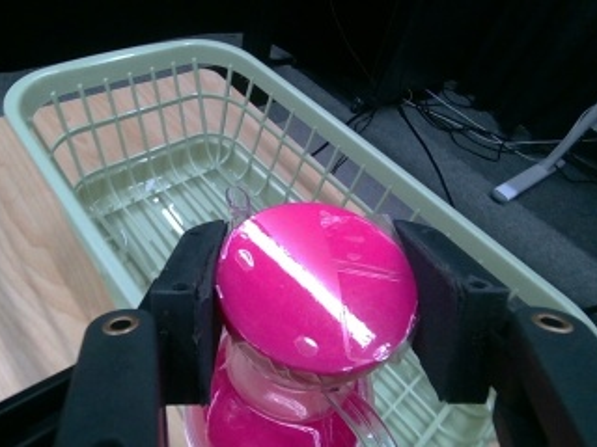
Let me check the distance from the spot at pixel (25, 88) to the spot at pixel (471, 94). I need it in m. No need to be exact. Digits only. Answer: 2.2
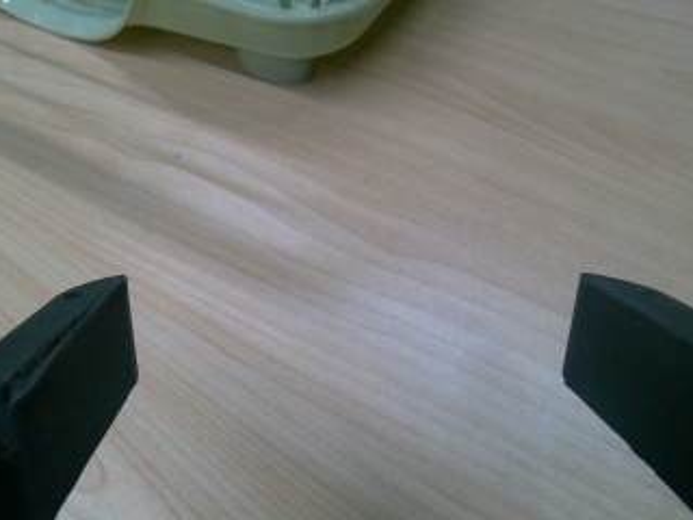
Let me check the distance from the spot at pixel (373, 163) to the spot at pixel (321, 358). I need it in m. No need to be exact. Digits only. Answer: 0.1
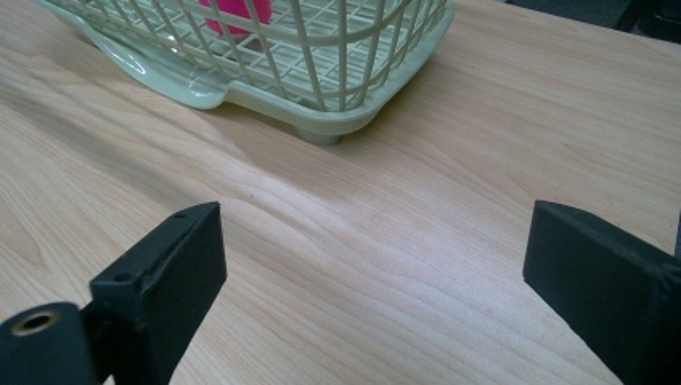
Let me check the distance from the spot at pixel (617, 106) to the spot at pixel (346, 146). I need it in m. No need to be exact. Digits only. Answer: 0.2
